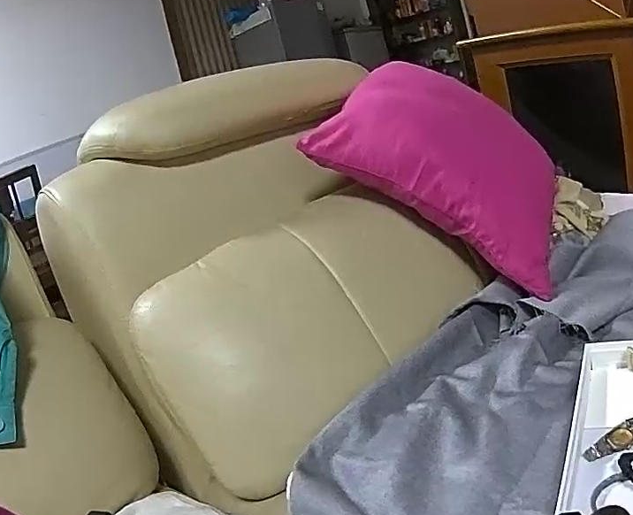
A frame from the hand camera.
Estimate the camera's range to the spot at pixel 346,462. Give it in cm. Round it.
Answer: 54 cm
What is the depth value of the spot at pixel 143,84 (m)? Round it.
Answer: 4.05 m
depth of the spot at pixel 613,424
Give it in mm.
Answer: 461 mm
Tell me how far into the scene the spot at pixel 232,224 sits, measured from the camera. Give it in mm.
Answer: 737 mm
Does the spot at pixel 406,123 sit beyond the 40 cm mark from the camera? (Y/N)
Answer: Y
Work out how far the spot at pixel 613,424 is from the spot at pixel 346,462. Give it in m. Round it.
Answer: 0.28 m
